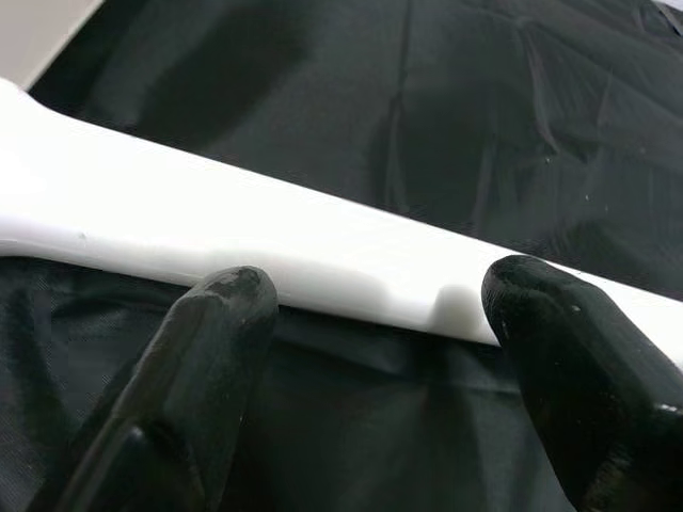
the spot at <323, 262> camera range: 4.5 in.
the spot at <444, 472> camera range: 4.9 in.
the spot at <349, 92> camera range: 7.4 in.
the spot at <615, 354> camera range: 2.4 in.
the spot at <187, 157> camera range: 4.4 in.
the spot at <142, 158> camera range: 4.2 in.
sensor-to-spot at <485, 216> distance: 7.4 in.
